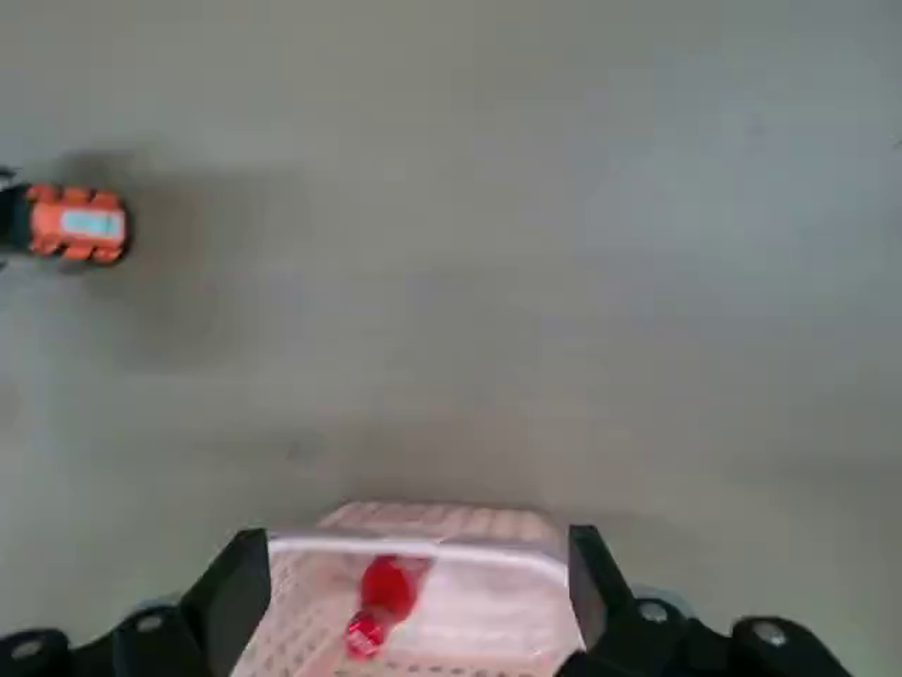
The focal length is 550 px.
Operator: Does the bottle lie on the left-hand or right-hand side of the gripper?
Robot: Left, no doubt.
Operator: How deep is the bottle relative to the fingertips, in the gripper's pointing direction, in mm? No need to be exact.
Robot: About 303 mm.
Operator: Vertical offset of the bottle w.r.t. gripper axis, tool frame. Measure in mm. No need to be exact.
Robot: Looks like 190 mm down.
